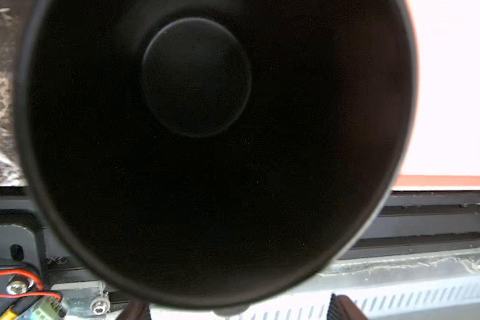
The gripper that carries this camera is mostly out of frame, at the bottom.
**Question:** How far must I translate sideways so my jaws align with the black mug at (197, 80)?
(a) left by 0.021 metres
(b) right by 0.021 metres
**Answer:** a

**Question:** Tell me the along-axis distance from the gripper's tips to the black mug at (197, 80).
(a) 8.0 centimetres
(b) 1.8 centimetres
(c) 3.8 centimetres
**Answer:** a

